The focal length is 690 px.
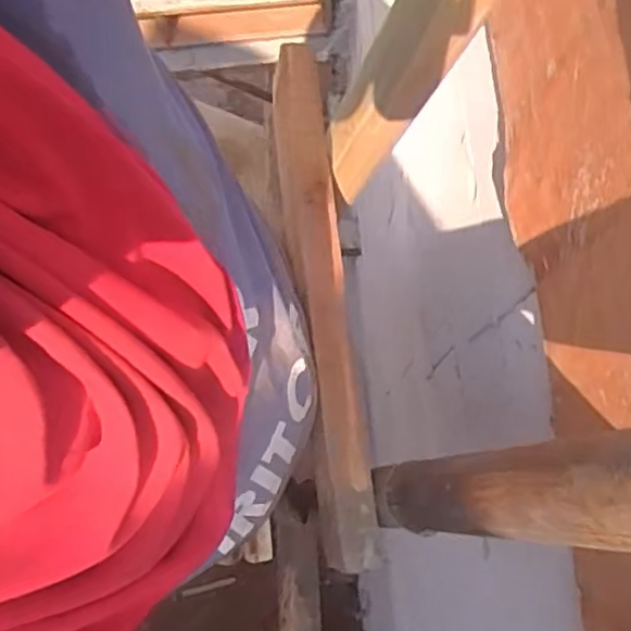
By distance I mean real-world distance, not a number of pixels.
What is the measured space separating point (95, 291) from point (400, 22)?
353 millimetres

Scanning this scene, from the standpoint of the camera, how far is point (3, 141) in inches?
8.05

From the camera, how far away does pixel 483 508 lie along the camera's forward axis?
0.40 meters

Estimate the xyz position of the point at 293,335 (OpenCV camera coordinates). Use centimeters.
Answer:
(-1.4, 1.3, 46.0)

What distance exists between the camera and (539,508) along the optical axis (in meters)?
0.34

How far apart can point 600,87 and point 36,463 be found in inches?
16.11

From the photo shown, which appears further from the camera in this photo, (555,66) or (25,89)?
(555,66)

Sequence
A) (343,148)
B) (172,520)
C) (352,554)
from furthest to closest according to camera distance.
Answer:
(343,148)
(352,554)
(172,520)

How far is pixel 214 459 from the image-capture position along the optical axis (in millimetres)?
357

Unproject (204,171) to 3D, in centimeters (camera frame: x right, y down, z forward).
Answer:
(-5.4, -7.0, 33.7)

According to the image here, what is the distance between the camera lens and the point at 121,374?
26.1 centimetres

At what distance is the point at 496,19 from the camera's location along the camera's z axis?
0.62 m

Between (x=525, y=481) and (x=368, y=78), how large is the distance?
0.35 metres

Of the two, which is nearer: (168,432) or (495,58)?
(168,432)

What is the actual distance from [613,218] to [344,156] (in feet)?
0.92

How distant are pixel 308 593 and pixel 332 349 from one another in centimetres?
178.9

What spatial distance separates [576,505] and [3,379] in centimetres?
24.6

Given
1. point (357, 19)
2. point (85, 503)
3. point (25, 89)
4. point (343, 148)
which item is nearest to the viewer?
point (25, 89)

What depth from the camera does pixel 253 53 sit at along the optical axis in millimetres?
2048

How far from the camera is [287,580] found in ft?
6.62

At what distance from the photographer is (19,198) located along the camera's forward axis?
211 millimetres

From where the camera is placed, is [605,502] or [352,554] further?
[352,554]

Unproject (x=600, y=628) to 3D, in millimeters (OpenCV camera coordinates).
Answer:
(208, 228, 501)
